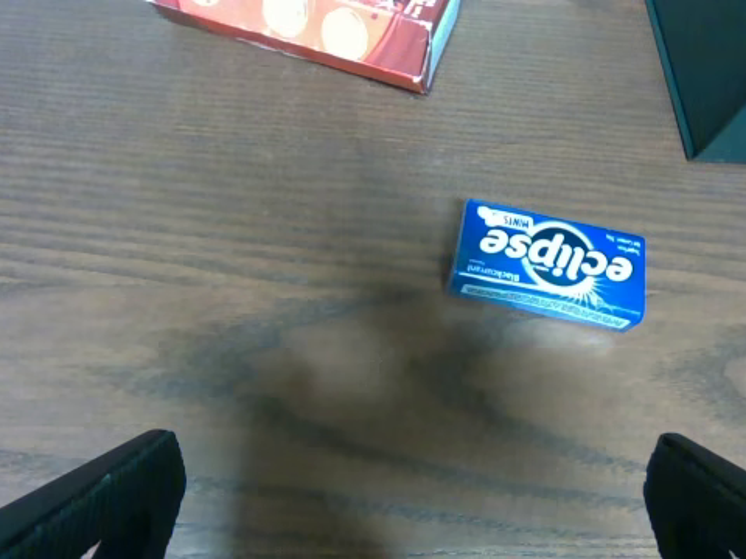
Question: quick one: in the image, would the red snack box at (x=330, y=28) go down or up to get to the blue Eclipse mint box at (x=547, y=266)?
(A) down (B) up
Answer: A

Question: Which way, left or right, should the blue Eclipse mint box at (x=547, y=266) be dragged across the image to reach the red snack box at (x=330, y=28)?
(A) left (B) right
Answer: A

